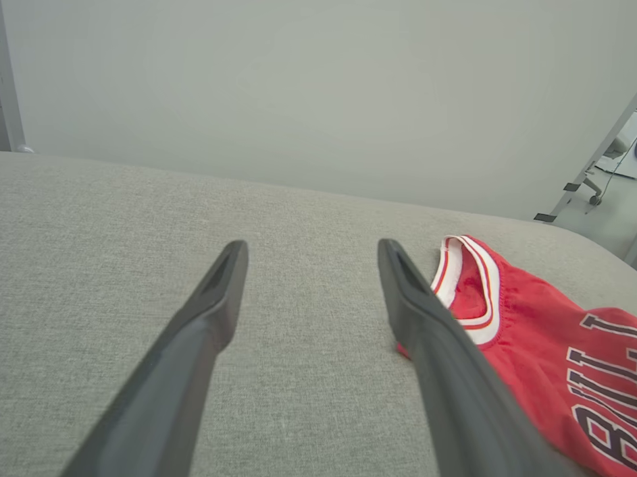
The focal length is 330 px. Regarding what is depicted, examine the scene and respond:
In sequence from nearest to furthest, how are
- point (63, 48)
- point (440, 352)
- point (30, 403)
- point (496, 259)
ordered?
point (440, 352), point (30, 403), point (496, 259), point (63, 48)

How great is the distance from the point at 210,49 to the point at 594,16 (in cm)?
68.4

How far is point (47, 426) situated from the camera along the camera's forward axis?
0.499 feet

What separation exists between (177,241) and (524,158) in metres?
0.77

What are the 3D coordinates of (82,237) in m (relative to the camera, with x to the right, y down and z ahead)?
(-0.192, -0.001, 0.254)

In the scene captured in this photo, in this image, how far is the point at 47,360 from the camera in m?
0.17

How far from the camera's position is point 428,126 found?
66.2 centimetres

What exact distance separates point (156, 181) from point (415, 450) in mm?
350

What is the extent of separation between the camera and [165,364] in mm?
65

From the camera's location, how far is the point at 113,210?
0.956 feet

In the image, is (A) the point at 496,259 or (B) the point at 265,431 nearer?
(B) the point at 265,431

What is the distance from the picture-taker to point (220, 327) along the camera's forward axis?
8.1cm

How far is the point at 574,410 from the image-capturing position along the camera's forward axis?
23.9 cm

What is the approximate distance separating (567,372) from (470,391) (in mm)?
276

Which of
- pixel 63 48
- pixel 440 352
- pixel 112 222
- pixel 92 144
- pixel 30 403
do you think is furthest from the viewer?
pixel 92 144

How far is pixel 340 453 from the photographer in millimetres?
185

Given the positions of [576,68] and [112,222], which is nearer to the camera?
[112,222]

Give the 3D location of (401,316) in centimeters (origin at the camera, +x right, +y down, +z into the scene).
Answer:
(2.0, 1.9, 8.3)

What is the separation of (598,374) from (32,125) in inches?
33.04

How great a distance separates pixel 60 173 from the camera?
12.97 inches

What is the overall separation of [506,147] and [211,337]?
31.74 inches

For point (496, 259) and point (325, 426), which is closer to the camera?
point (325, 426)

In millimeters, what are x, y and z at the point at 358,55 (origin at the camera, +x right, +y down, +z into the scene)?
(68, -316, 559)
